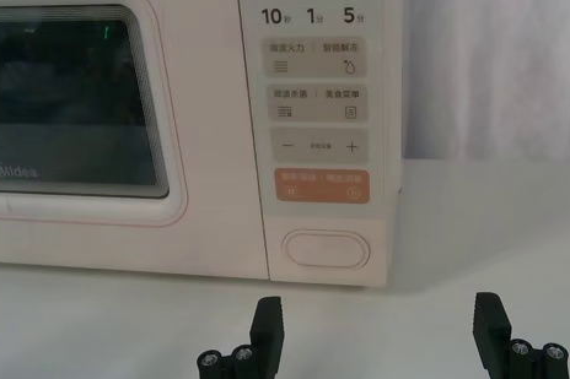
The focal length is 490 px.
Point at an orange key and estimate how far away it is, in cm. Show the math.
Location: (321, 187)
Opposite edges: (275, 184), (368, 187)
Size in pixels = √((368 - 275)² + (187 - 184)²) = 93 px
True size ≈ 5.8 cm
Depth = focal length × true size / size in pixels = 490 × 5.8 / 93 = 30.6 cm
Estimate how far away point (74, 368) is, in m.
0.281
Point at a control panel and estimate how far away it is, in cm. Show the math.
Location: (316, 97)
Opposite edges: (249, 87), (390, 76)
Size in pixels = √((390 - 249)² + (87 - 76)²) = 141 px
True size ≈ 8.1 cm
Depth = focal length × true size / size in pixels = 490 × 8.1 / 141 = 28.1 cm
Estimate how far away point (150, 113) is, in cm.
29.9
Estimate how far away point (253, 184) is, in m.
0.304
